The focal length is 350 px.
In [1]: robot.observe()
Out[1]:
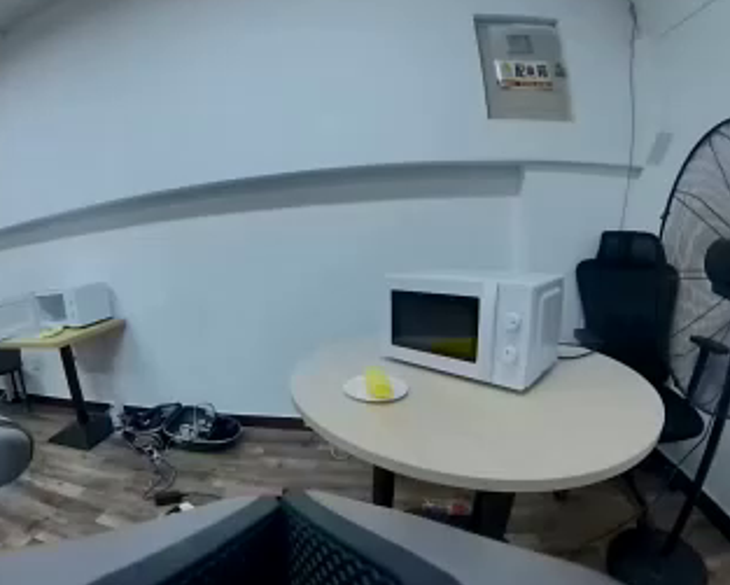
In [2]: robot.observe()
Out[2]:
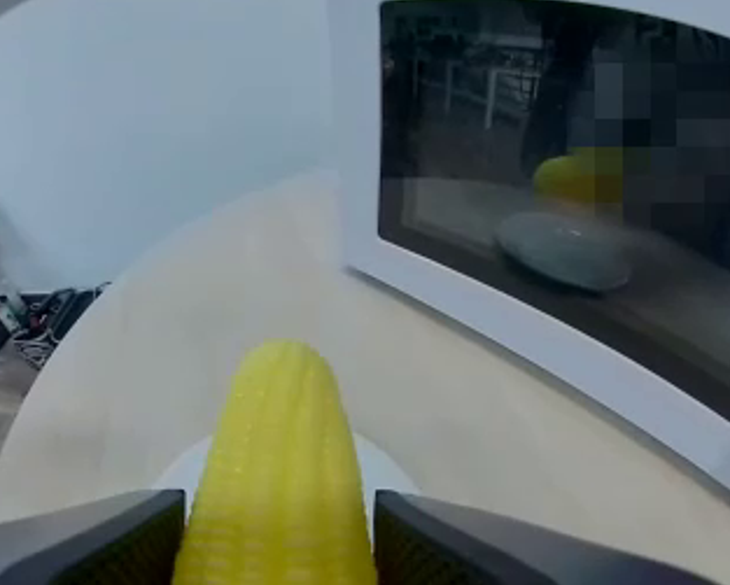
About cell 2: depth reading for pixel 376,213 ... 27 centimetres
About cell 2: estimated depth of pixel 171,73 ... 87 centimetres
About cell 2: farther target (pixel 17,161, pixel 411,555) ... Pixel 17,161
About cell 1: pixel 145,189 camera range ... 169 centimetres
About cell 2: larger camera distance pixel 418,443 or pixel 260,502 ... Pixel 418,443
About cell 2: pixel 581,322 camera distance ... 20 centimetres
